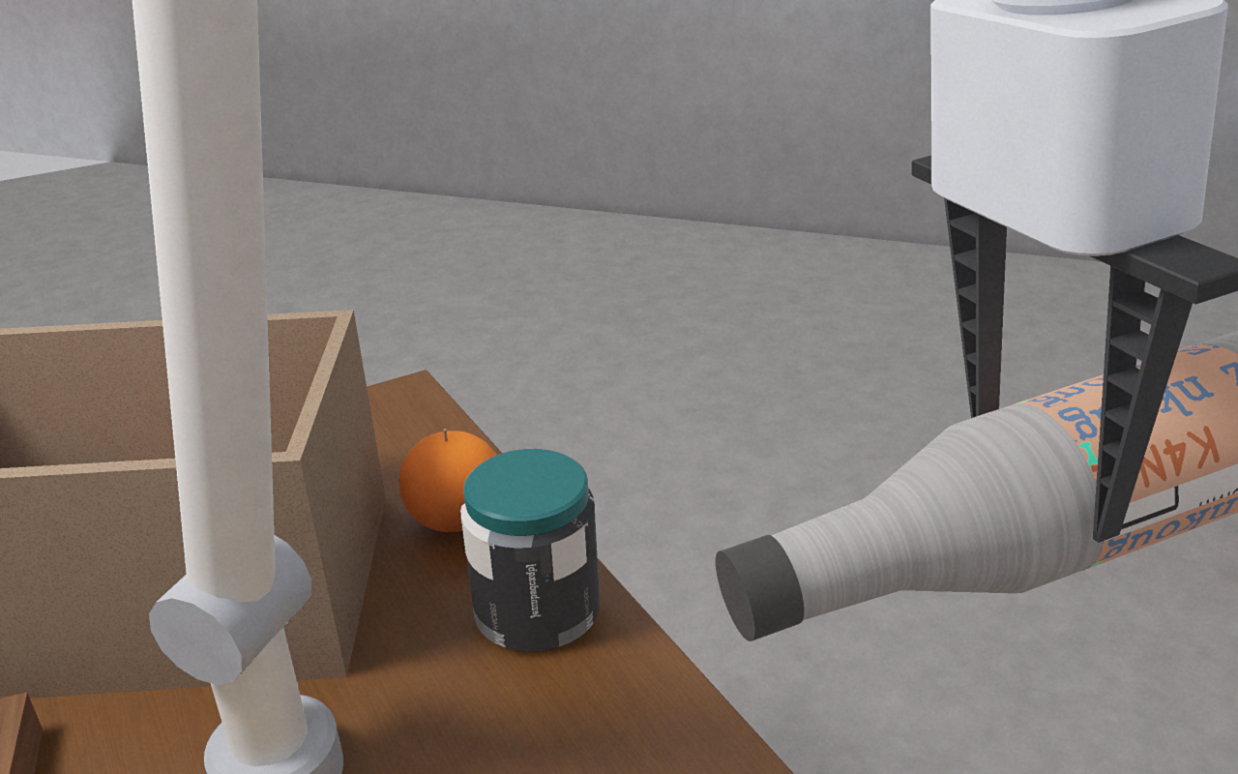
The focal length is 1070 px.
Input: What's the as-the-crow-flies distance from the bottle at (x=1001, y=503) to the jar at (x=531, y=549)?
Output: 37.8 centimetres
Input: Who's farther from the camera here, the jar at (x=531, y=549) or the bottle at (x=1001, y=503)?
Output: The jar
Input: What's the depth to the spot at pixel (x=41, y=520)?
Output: 62.5 centimetres
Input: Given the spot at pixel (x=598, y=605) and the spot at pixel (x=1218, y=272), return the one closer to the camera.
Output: The spot at pixel (x=1218, y=272)
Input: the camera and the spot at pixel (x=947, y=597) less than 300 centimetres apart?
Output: Yep
